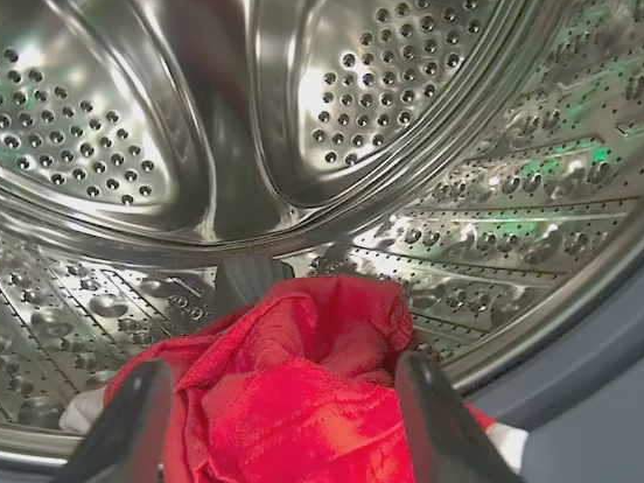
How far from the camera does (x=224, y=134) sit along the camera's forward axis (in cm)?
41.9

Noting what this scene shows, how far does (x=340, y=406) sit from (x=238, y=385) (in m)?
0.034

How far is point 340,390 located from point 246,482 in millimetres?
37

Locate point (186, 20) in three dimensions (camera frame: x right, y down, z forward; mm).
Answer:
(-88, -143, 373)

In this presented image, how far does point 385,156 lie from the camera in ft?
1.451

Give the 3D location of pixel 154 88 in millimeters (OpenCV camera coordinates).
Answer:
(-115, -105, 393)

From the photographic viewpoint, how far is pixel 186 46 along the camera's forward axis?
381 millimetres

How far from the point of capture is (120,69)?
382 mm

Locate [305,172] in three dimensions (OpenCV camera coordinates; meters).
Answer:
(-0.013, -0.053, 0.447)

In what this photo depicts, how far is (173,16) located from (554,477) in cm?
33.9

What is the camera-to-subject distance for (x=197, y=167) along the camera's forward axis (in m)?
0.428

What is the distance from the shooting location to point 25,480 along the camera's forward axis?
18.8cm

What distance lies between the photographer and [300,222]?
17.95 inches

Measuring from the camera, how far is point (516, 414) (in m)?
0.180

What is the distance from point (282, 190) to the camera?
449mm

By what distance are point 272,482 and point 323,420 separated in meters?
0.023

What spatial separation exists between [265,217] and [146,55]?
145 mm
